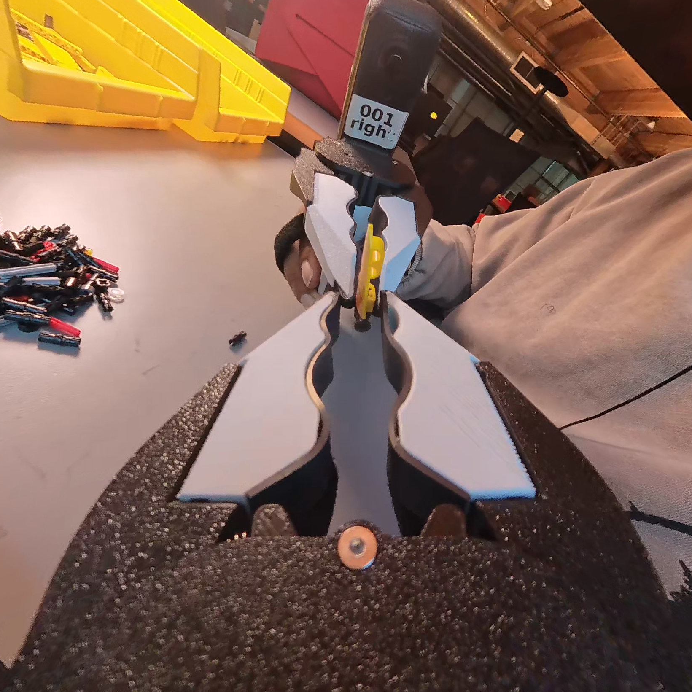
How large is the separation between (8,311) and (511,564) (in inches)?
9.00

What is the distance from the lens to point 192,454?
0.241ft

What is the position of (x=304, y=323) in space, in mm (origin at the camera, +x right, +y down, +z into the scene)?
(-13, -8, 114)

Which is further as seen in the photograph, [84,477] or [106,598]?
[84,477]

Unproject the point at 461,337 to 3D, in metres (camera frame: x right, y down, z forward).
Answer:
(0.123, -0.009, 0.348)

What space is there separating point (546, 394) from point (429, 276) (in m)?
0.192

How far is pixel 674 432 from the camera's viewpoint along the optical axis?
0.170 m

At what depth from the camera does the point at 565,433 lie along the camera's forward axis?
211 mm

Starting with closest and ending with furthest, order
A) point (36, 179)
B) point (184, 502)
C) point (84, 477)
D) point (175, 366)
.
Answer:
point (184, 502)
point (84, 477)
point (175, 366)
point (36, 179)

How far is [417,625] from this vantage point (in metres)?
0.045

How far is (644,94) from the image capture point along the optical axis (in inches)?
164.36

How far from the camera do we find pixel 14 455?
0.481ft

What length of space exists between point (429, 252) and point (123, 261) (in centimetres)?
28.1

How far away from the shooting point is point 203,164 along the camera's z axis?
0.426 meters

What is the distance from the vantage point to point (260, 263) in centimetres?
34.0

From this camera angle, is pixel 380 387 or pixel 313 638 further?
pixel 380 387

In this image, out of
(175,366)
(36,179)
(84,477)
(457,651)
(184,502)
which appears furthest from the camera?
(36,179)

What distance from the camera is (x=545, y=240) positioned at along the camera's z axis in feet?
0.990

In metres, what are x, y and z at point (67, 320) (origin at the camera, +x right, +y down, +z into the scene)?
(-0.151, -0.015, 0.197)

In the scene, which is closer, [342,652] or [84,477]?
[342,652]

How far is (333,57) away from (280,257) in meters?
0.945

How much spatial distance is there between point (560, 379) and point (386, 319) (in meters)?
0.177

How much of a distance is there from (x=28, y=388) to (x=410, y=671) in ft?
0.642
